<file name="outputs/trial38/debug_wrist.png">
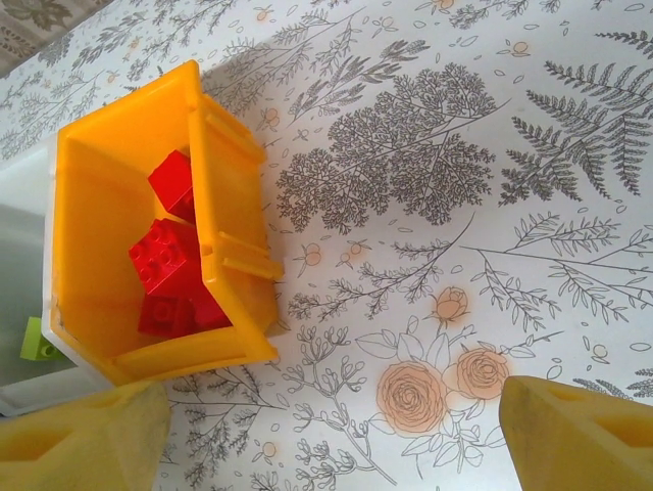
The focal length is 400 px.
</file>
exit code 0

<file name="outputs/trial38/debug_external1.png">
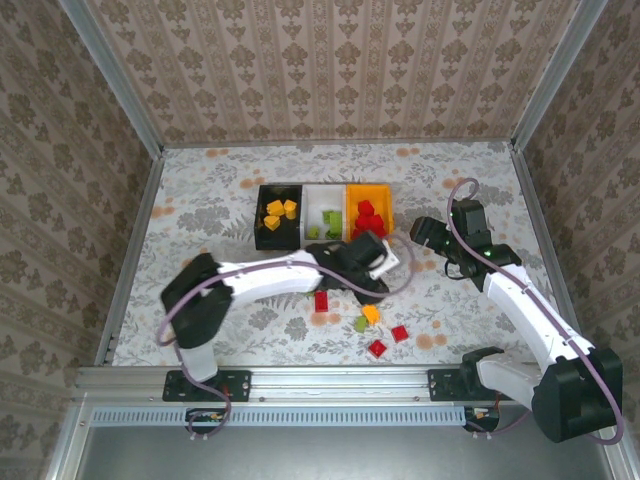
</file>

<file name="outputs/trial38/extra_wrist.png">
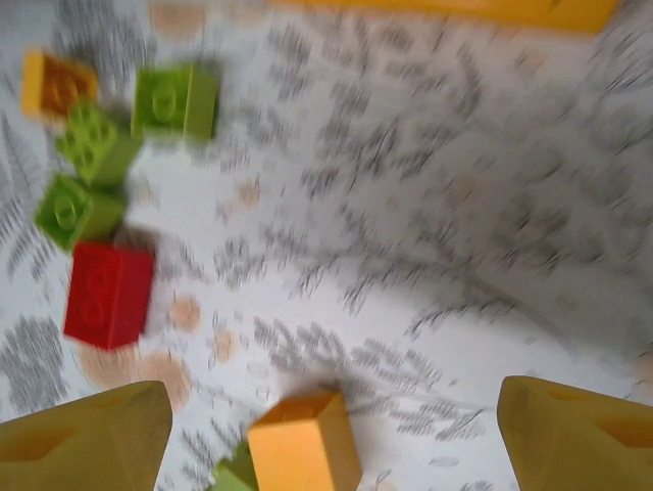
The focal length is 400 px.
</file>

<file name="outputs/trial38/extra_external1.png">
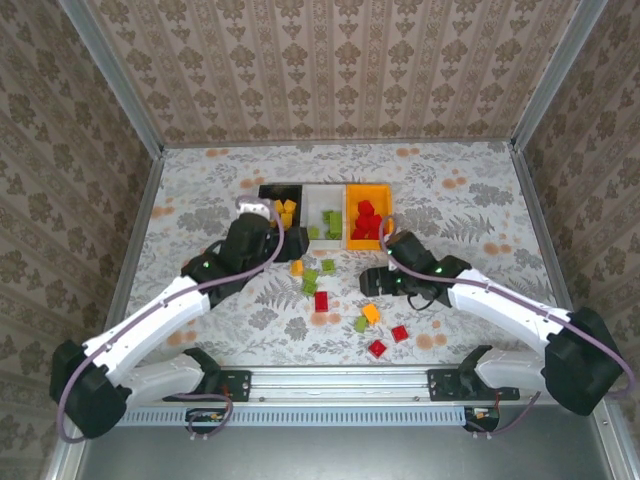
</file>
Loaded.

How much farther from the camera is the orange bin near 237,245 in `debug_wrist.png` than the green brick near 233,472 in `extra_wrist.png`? 0.058 metres
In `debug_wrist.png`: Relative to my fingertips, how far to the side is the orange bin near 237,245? left by 0.051 metres
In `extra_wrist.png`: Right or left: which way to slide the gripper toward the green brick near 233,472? left
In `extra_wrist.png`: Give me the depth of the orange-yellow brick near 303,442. about 0.149 metres
